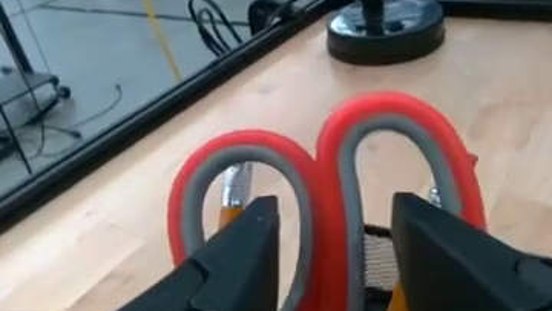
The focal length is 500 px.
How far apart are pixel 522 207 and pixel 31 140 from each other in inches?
98.39

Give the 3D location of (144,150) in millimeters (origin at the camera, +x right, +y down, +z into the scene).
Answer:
(-116, -5, 443)

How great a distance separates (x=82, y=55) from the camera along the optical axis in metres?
3.293

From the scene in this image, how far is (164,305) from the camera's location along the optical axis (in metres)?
0.063

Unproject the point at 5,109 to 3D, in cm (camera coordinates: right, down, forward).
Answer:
(-148.5, -25.4, 272.8)

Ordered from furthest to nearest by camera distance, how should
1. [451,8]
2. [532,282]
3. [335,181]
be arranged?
[451,8]
[335,181]
[532,282]

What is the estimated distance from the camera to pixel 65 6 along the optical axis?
4.459 metres

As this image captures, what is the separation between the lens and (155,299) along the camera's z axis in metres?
0.064

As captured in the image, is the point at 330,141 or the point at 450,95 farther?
the point at 450,95

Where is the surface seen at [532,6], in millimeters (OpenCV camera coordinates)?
(268, -155, 502)

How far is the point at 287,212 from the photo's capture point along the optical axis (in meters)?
0.341

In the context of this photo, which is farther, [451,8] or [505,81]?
[451,8]

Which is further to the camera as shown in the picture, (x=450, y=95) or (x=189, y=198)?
(x=450, y=95)

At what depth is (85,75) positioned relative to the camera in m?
2.988

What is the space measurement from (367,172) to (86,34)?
3.789 meters

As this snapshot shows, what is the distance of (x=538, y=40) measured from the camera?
46.9 centimetres

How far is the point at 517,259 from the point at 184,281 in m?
0.048

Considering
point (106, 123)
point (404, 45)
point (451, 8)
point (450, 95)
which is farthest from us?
point (106, 123)

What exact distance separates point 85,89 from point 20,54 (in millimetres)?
432

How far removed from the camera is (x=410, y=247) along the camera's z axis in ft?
0.306

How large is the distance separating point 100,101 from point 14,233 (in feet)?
7.877

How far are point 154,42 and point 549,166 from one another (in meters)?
3.193

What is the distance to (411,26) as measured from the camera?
0.489 meters
